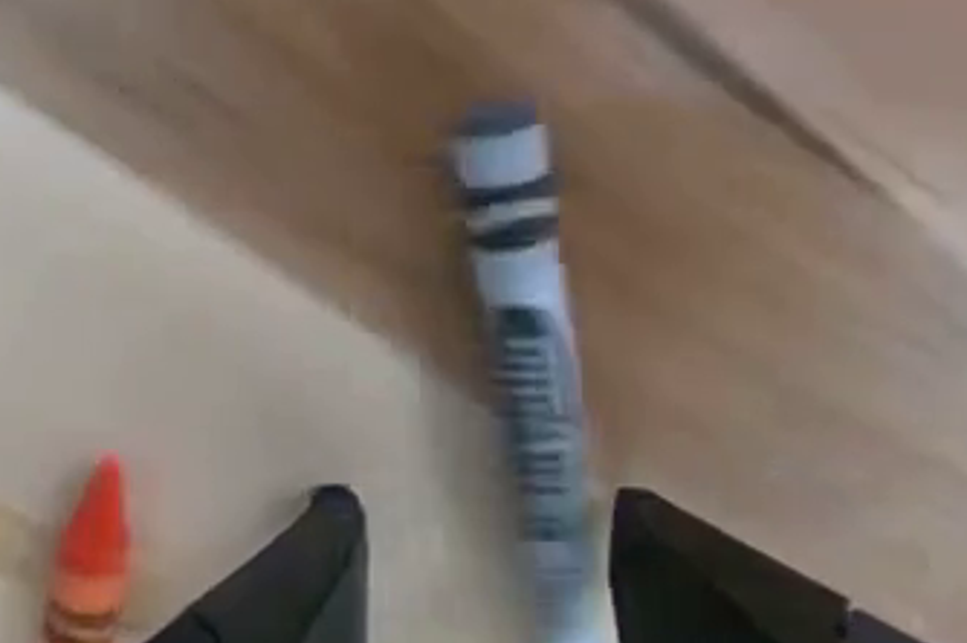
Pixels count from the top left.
Sweeping across the picture rightward, which of the orange crayon seen at column 88, row 583 or the grey crayon seen at column 528, row 453 gets touched last?
Answer:
the grey crayon
Suppose each object is pasted where the other one was. Is the orange crayon seen at column 88, row 583 now to the right or left of the grey crayon seen at column 528, row 453?
Answer:
right
If y coordinates were measured upward from the bottom edge of the photo, which of the orange crayon seen at column 88, row 583 or the grey crayon seen at column 528, row 453 would have the larger y?
Answer:
the grey crayon
